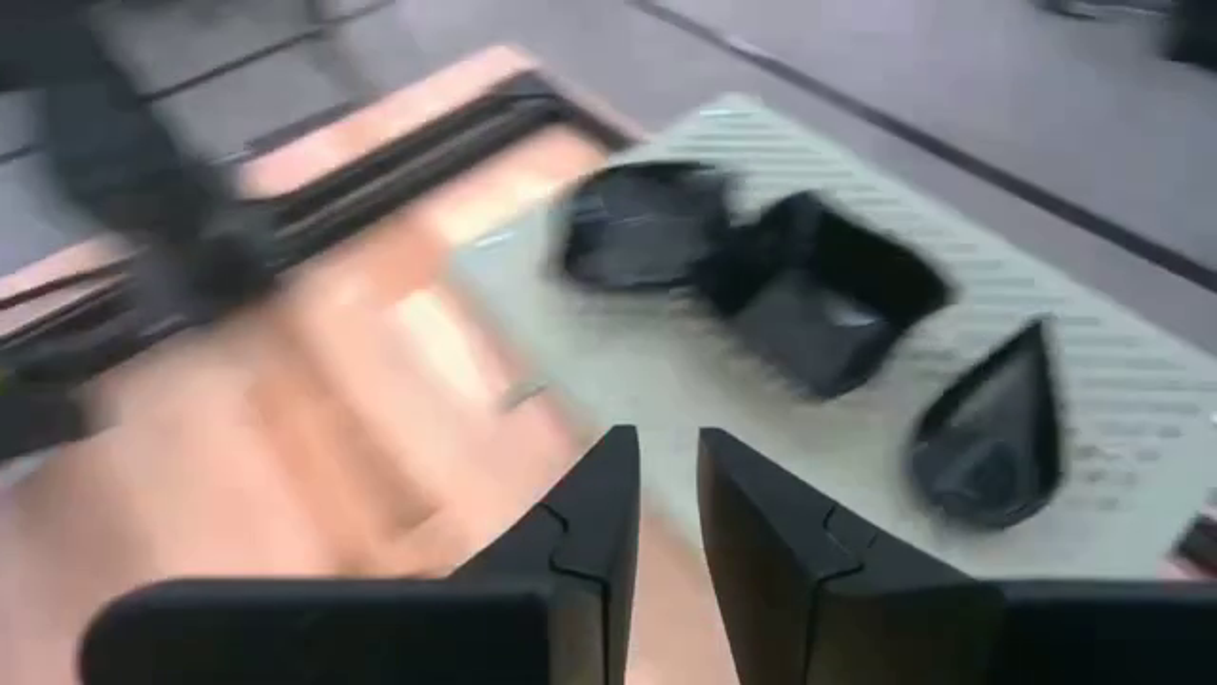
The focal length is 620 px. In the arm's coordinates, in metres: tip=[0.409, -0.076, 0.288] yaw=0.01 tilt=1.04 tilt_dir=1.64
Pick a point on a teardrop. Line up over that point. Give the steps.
Teardrop: at (989, 442)
Spot straight below the gripper: below the picture
Error right in the picture ≈ 0.120 m
Error up in the picture ≈ 0.063 m
Picture right, in the arm's axes = (cos(yaw), sin(yaw)) = (cos(0.01), sin(0.01)) = (1.000, 0.010)
Picture up, in the arm's axes = (-sin(yaw), cos(yaw)) = (-0.010, 1.000)
Move = error right × picture right + error up × picture up = 0.120 × (1.000, 0.010) + 0.063 × (-0.010, 1.000) = (0.119, 0.064) m
New position = tip + move = (0.409, -0.076) + (0.119, 0.064) = (0.528, -0.012) m
Distance to move = √(0.119² + 0.064²) = 0.135 m
Lined up already (within 0.02 m)? 0.135 ≥ 0.02, so no
